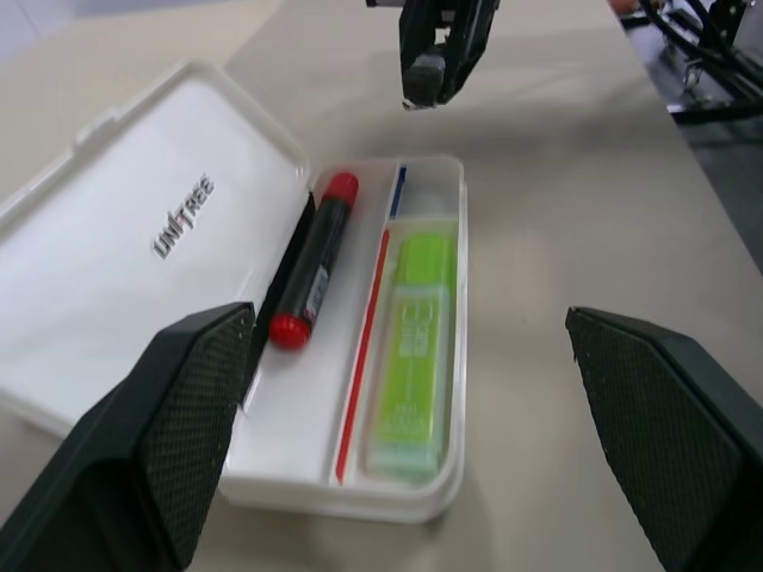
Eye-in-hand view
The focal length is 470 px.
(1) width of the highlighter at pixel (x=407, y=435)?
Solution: about 2.3 cm
